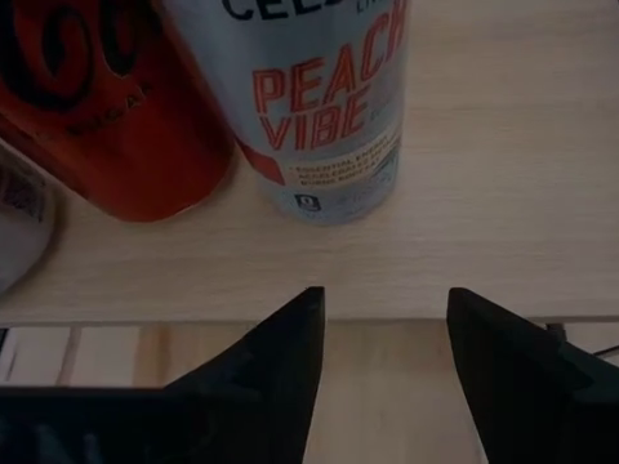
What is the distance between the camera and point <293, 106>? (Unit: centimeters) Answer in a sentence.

Measured from the camera, point <293, 106> is 10.0cm away.

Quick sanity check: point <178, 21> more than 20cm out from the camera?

Nope

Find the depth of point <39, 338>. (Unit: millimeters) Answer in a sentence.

The depth of point <39, 338> is 325mm.

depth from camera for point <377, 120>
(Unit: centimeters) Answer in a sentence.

In this image, the depth of point <377, 120> is roughly 11.5cm.

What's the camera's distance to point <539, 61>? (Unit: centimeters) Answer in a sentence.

Point <539, 61> lies at roughly 18.3cm from the camera.

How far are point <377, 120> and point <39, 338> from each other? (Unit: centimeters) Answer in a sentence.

The actual distance between point <377, 120> and point <39, 338> is close to 32.1cm.

